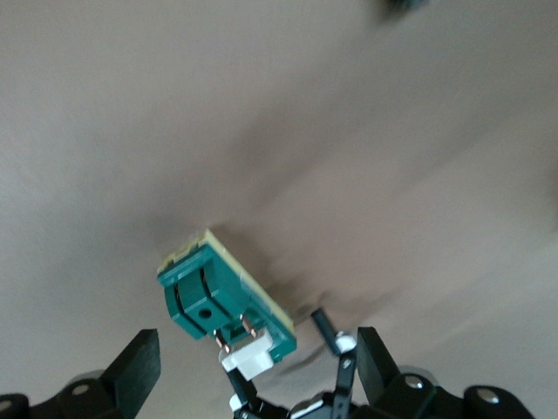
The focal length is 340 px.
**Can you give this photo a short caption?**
A small teal and pale yellow component by black gripper parts over a plain, pale surface.

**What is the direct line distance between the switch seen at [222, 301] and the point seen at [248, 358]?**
Approximately 5.2 centimetres.

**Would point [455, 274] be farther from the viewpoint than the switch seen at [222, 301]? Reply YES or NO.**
YES.

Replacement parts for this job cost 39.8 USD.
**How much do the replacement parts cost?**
39.8 USD

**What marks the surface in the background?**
Soft, blurry shadows

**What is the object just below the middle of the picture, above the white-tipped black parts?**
It is a small teal and pale yellow plastic part with metal pins, which looks like a keyboard switch.

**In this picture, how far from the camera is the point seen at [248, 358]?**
Approximately 23.4 centimetres.

